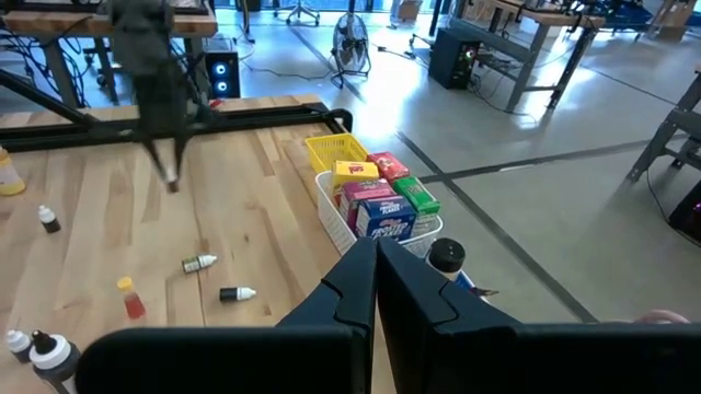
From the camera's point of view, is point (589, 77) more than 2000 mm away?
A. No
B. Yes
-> B. Yes
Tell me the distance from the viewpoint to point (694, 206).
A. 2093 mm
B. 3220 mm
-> A. 2093 mm
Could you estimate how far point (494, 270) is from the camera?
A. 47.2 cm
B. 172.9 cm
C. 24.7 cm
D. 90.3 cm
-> B. 172.9 cm
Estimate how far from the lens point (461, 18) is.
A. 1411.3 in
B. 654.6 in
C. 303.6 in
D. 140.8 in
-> D. 140.8 in
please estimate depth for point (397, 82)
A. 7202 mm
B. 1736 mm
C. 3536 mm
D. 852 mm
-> C. 3536 mm
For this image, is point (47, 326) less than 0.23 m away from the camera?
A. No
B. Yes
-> A. No
